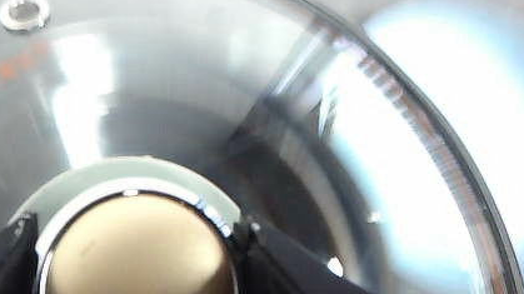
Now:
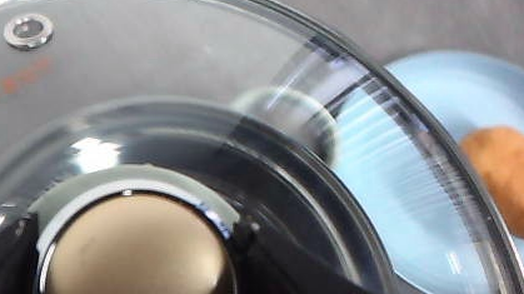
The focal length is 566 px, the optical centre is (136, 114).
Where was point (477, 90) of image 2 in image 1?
[479, 57]
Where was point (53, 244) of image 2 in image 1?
moved
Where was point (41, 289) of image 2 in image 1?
moved
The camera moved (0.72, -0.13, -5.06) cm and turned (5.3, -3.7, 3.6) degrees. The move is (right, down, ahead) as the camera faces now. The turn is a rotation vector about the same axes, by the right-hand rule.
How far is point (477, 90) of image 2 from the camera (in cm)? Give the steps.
In image 1: (479, 57)
Lens distortion: small
Without the rotation = (479, 57) rotated by (-5.3, 3.7, -3.6) degrees = (526, 85)
Parallax in x = 526 - 477 = 49 px
Pixels from centre = 526 - 136 = 390 px
Depth = (focal length * move right - pixels from centre * move ahead) / parallax = (566 * 0.72 - 390 * (-5.06)) / 49 = (407.52 - (-1973.4)) / 49 = 2380.92 / 49 = 48.6 cm
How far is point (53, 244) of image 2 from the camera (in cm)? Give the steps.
In image 1: it moved, so can't triangulate
Estimated depth ≈ 11.1 cm
